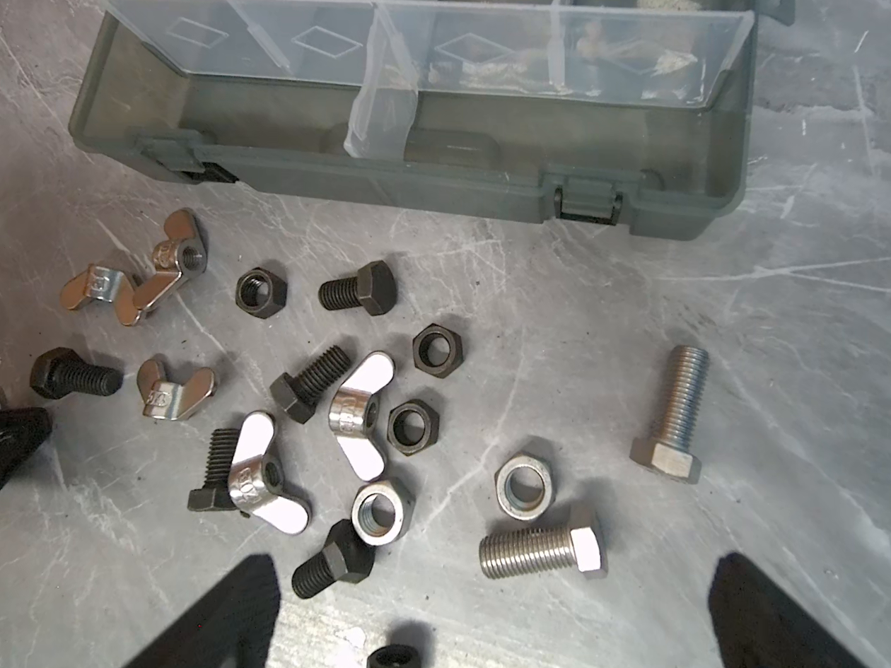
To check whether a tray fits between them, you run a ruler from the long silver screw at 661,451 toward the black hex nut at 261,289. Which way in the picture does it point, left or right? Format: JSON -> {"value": "left"}
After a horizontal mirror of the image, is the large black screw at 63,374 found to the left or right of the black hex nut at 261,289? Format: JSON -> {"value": "right"}
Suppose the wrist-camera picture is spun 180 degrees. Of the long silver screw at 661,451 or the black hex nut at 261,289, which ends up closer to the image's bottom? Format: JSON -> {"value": "the black hex nut"}
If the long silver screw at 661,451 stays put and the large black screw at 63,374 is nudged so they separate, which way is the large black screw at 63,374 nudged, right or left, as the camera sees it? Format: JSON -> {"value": "left"}
